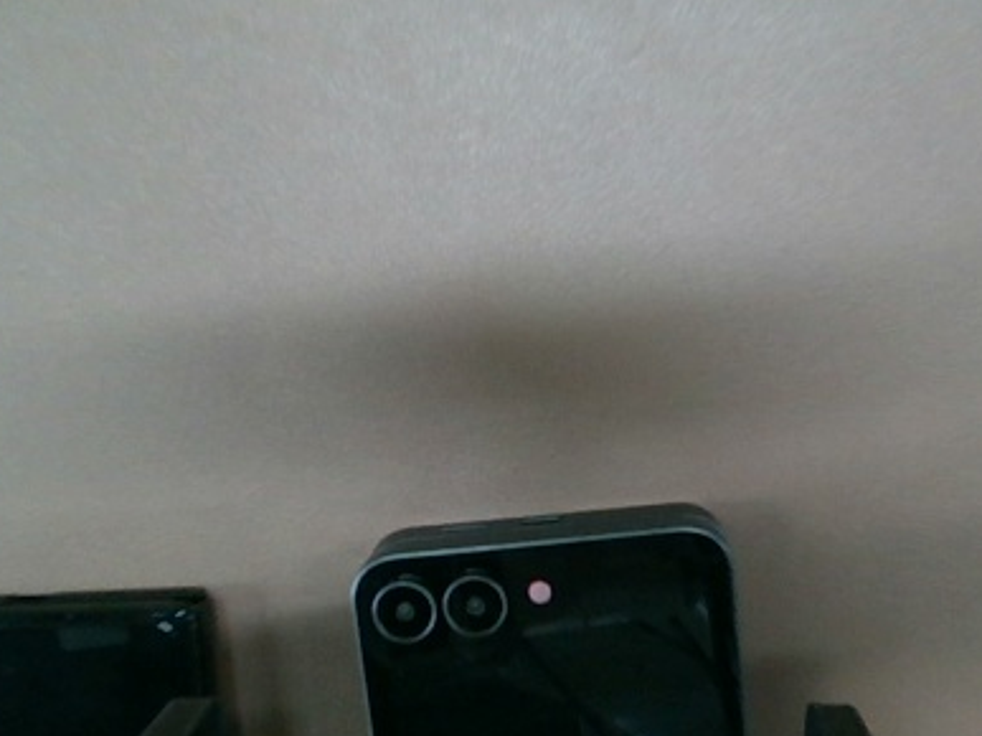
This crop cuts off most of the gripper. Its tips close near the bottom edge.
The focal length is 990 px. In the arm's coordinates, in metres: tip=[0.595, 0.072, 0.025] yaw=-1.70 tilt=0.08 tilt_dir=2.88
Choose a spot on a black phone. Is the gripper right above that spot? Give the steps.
Black phone: pixel (551, 658)
Spot straight below the gripper: (523, 676)
Error right in the image ≈ 0.005 m
Error up in the image ≈ 0.004 m
Image right, in the arm's axes = (cos(yaw), sin(yaw)) = (cos(-1.70), sin(-1.70)) = (-0.129, -0.992)
Image up, in the arm's axes = (-sin(yaw), cos(yaw)) = (0.992, -0.129)
Move = error right × image right + error up × image up = 0.005 × (-0.129, -0.992) + 0.004 × (0.992, -0.129) = (0.003, -0.005) m
Target = tip + move = (0.595, 0.072) + (0.003, -0.005) = (0.598, 0.067) m
Length of the move = √(0.003² + (-0.005)²) = 0.006 m
Lined up (within 0.02 m)? 0.006 < 0.02, so yes
